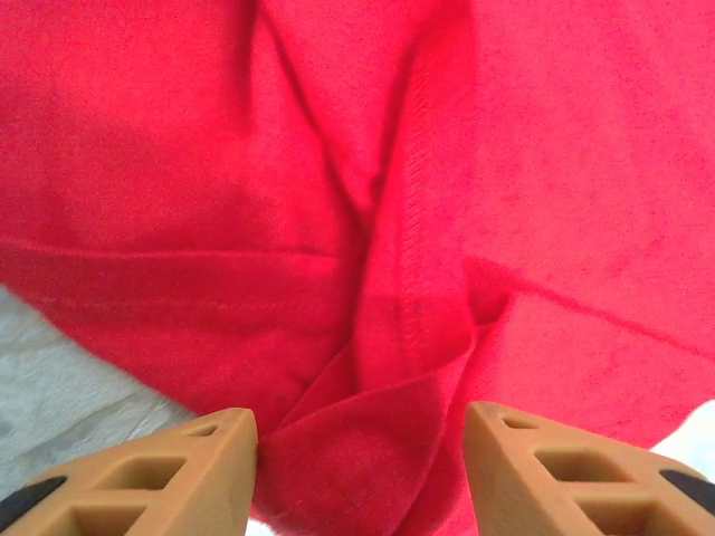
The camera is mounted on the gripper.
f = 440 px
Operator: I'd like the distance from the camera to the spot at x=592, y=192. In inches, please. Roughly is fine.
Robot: The camera is 6 in from the spot at x=592, y=192.
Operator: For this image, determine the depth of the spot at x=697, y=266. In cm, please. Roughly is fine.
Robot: 19 cm from the camera.
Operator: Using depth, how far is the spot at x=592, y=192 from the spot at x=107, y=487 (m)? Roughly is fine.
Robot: I'd say 0.17 m.
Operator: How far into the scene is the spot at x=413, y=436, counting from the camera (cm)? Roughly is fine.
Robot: The depth is 11 cm.
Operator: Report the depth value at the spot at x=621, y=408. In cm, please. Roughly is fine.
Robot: It's 17 cm away.
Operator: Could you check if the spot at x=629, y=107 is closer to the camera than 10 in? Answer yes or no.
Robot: Yes.
